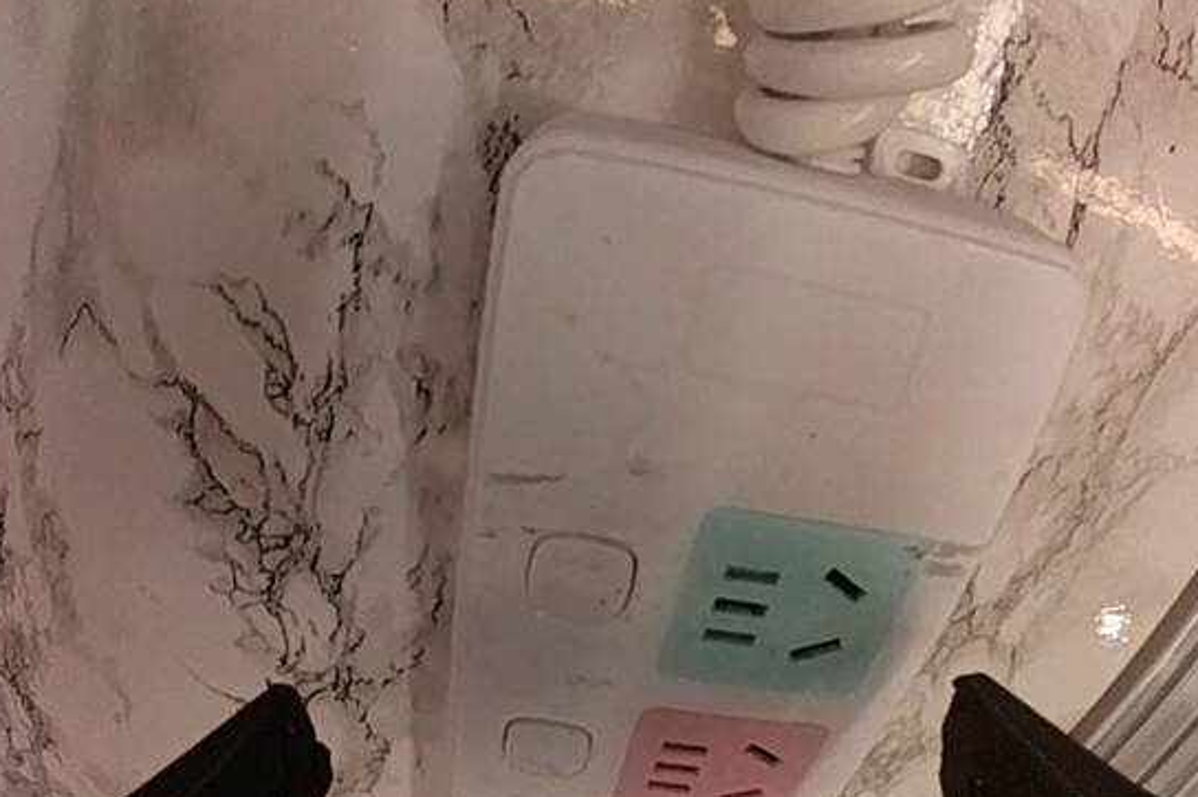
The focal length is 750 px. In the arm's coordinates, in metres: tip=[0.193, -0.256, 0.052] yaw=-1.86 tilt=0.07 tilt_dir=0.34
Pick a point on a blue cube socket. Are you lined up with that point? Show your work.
Blue cube socket: pixel (791, 602)
Going straight down, the gripper lands at: (633, 654)
Gap right in the image ≈ 0.024 m
Gap up in the image ≈ 0.011 m
Image right, in the arm's axes = (cos(yaw), sin(yaw)) = (cos(-1.86), sin(-1.86)) = (-0.285, -0.958)
Image up, in the arm's axes = (-sin(yaw), cos(yaw)) = (0.958, -0.285)
Move = gap right · image right + gap up · image up = 0.024 · (-0.285, -0.958) + 0.011 · (0.958, -0.285) = (0.004, -0.026) m
New position = tip + move = (0.193, -0.256) + (0.004, -0.026) = (0.197, -0.282) m
Length of the move = √(0.004² + (-0.026)²) = 0.026 m
Lined up (within 0.02 m)? 0.026 ≥ 0.02, so no
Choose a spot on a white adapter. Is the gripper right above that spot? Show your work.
White adapter: pixel (767, 388)
Going straight down, the gripper lands at: (633, 654)
Gap right in the image ≈ 0.018 m
Gap up in the image ≈ 0.046 m
Image right, in the arm's axes = (cos(yaw), sin(yaw)) = (cos(-1.86), sin(-1.86)) = (-0.285, -0.958)
Image up, in the arm's axes = (-sin(yaw), cos(yaw)) = (0.958, -0.285)
Move = gap right · image right + gap up · image up = 0.018 · (-0.285, -0.958) + 0.046 · (0.958, -0.285) = (0.039, -0.030) m
New position = tip + move = (0.193, -0.256) + (0.039, -0.030) = (0.232, -0.286) m
Length of the move = √(0.039² + (-0.030)²) = 0.049 m
Lined up (within 0.02 m)? 0.049 ≥ 0.02, so no
